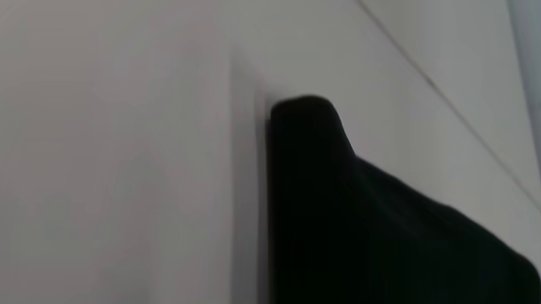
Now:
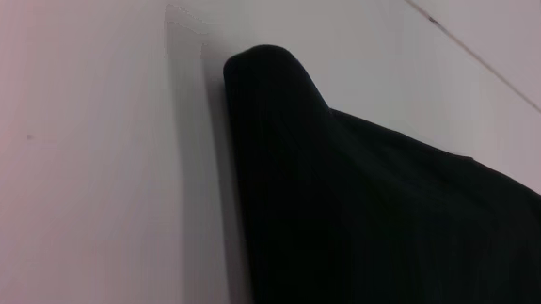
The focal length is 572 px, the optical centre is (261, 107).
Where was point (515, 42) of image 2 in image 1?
[495, 109]
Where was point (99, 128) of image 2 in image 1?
[182, 143]
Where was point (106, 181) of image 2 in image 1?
[184, 186]
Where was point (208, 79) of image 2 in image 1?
[257, 112]
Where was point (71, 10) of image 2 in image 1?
[170, 47]
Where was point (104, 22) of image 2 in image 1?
[191, 58]
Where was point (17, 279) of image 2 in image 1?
[123, 252]
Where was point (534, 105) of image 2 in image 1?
[506, 169]
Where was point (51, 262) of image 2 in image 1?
[145, 243]
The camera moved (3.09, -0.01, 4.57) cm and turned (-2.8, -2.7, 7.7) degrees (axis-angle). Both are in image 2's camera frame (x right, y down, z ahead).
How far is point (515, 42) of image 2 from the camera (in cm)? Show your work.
Match in image 1: (495, 109)
Lens distortion: small
Without the rotation = (495, 109) rotated by (2.8, 2.7, -7.7) degrees = (524, 47)
Disparity in x = 524 - 515 = 9 px, too small to triangulate
Estimated depth ≈ 63.6 cm
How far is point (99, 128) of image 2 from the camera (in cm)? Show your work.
Match in image 1: (182, 143)
Lens distortion: small
Without the rotation = (182, 143) rotated by (2.8, 2.7, -7.7) degrees = (213, 123)
Disparity in x = 213 - 99 = 114 px
Pixels from centre = 213 - 261 = -48 px
Depth = (focal length · move right - pixels from centre · move ahead) / disparity = (572 · 3.09 - (-48) · 4.57) / 114 = (1767.48 - (-219.36)) / 114 = 1986.84 / 114 = 17.4 cm
